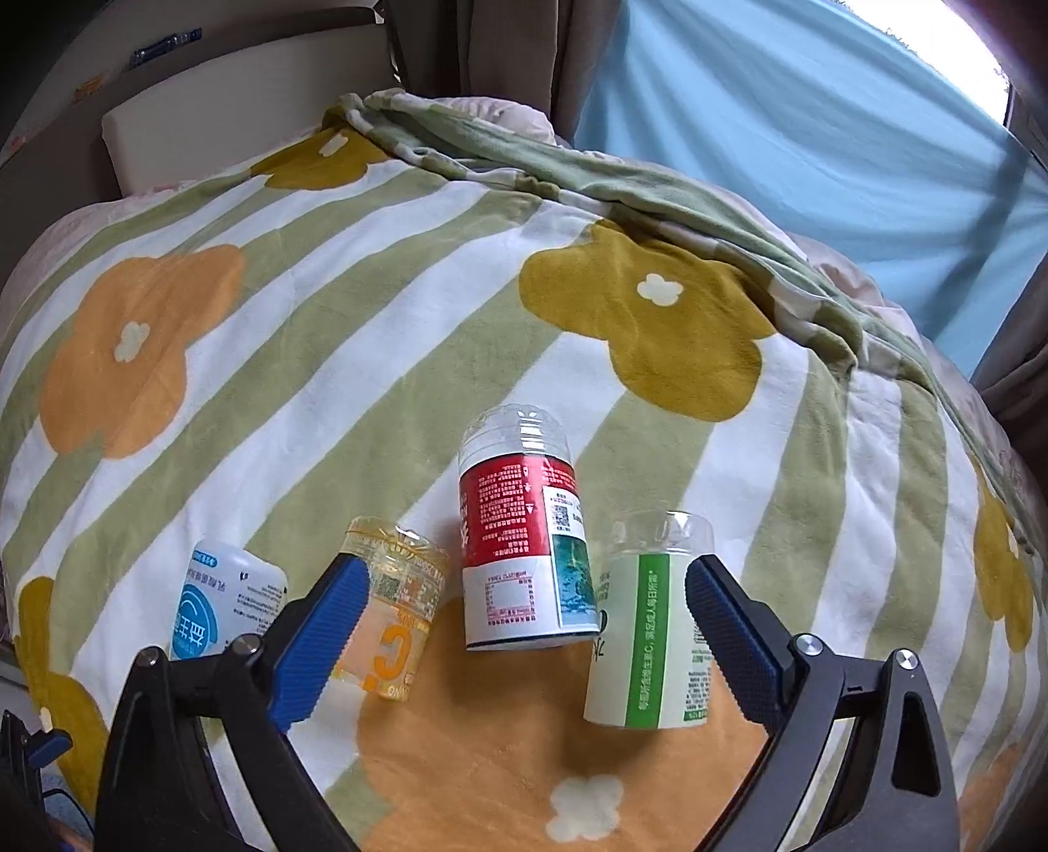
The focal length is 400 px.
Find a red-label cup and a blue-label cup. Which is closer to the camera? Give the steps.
Red-label cup: pixel (521, 556), depth ≈ 17.1 cm
Blue-label cup: pixel (221, 605), depth ≈ 14.3 cm
Depths: 14.3 < 17.1
Answer: blue-label cup
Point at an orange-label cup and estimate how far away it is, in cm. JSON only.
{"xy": [393, 630], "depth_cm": 15.8}
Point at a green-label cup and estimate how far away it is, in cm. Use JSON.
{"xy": [650, 630], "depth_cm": 16.0}
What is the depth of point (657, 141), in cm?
67.2
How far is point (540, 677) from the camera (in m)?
0.193
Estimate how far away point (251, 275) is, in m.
0.312
